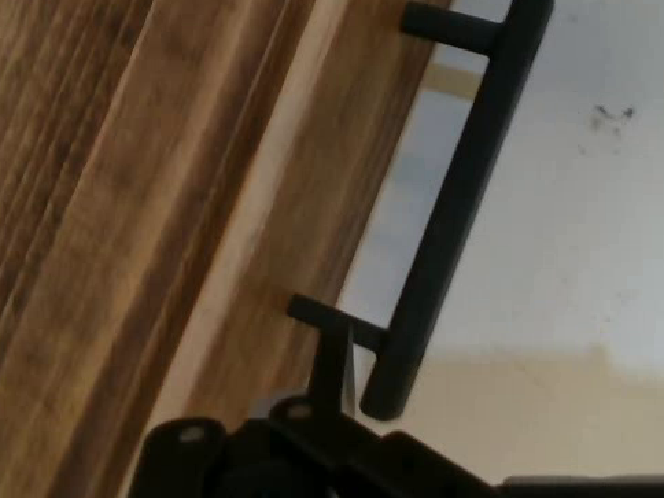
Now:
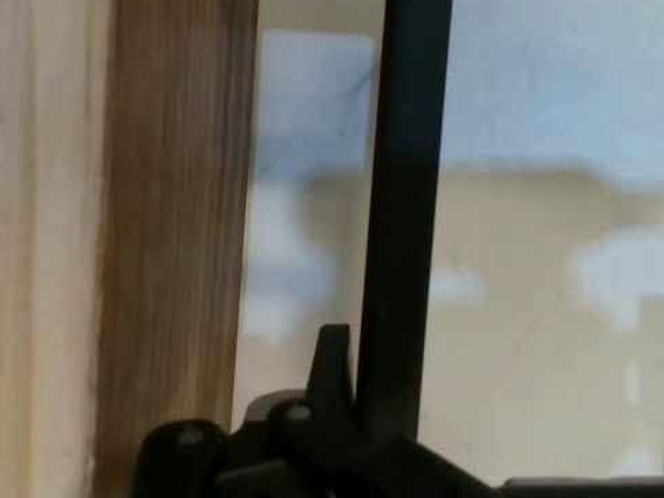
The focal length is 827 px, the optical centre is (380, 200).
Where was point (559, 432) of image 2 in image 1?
out of view
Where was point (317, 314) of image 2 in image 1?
out of view
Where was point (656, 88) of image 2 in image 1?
out of view
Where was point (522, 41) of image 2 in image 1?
out of view
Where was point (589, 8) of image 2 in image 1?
out of view
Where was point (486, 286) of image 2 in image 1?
out of view
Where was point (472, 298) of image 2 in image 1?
out of view
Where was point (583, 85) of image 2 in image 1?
out of view
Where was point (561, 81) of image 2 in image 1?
out of view
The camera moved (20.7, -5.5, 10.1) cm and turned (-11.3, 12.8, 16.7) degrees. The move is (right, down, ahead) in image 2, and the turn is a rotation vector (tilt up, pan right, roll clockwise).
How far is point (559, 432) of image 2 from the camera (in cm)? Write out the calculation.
In image 1: out of view, so can't triangulate
Depth ≈ 25.5 cm
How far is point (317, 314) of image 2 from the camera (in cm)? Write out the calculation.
In image 1: out of view, so can't triangulate
Depth ≈ 25.9 cm
